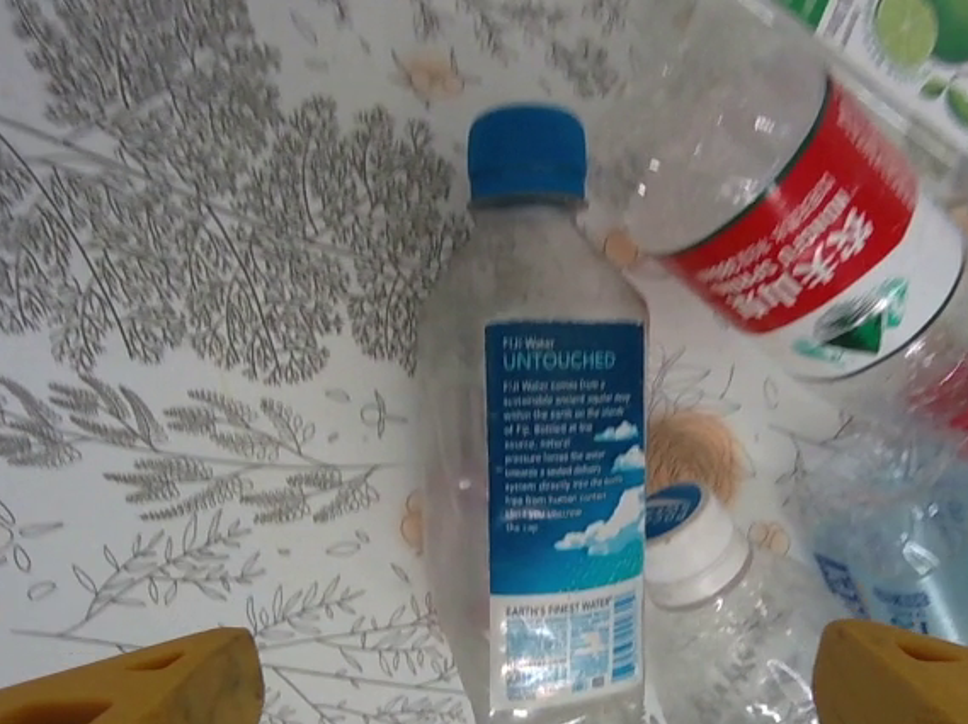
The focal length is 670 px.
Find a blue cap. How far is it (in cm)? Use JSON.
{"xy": [528, 157], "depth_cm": 16.1}
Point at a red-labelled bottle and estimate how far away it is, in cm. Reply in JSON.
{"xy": [786, 204], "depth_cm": 15.0}
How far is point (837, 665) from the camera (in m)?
0.087
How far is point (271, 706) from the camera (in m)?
0.190
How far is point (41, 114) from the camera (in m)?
0.163
